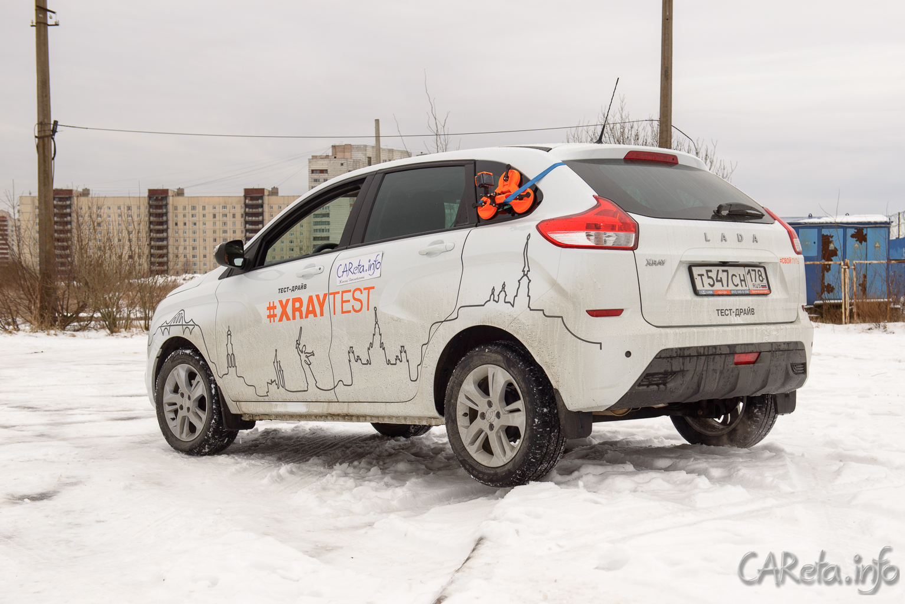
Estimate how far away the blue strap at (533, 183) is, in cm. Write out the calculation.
Edges: (504, 203), (562, 162)
True size ~ 35.0 cm
Apparent size = sqrt((562 - 504)**2 + (203 - 162)**2) = 71 px
Focal length ~ 800 px
Distance from the camera = focal length * true size / apparent size = 800 * 35.0 / 71 = 394.4 cm
